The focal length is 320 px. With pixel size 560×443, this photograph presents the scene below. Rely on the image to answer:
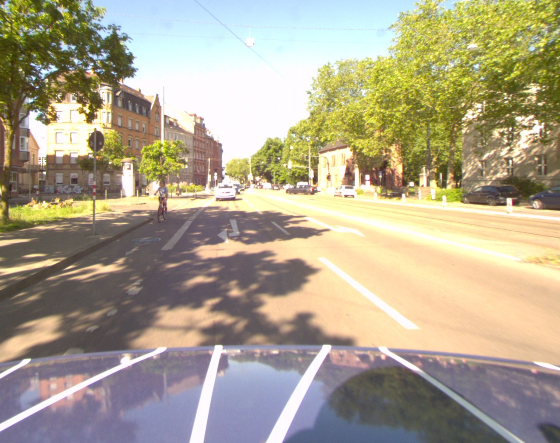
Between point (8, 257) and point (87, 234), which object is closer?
point (8, 257)

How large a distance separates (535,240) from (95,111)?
13158mm

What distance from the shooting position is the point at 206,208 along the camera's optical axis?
64.9ft

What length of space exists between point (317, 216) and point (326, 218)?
3.34 ft

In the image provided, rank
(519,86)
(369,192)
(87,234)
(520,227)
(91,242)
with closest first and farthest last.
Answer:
(91,242) < (87,234) < (520,227) < (519,86) < (369,192)

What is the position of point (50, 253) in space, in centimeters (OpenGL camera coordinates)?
(-512, -75, -641)

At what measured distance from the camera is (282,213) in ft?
54.5

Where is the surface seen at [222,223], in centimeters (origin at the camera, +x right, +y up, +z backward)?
(-241, -5, -1278)

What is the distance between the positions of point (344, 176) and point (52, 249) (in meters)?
68.5

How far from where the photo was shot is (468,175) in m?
42.6

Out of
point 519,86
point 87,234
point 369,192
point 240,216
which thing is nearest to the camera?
point 87,234

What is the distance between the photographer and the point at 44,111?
896 cm

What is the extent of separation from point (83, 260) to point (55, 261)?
1.98 ft

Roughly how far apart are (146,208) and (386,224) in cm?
1509

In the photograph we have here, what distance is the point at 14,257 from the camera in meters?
5.92

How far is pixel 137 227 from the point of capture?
10.9 meters

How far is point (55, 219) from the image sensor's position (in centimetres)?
1138

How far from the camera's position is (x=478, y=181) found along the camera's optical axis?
1622 inches

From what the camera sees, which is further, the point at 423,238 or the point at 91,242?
the point at 423,238

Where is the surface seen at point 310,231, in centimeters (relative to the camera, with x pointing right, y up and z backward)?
(84, -27, -1076)

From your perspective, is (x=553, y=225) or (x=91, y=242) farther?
(x=553, y=225)

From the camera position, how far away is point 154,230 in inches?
430

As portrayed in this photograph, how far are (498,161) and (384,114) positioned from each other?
17.4 meters
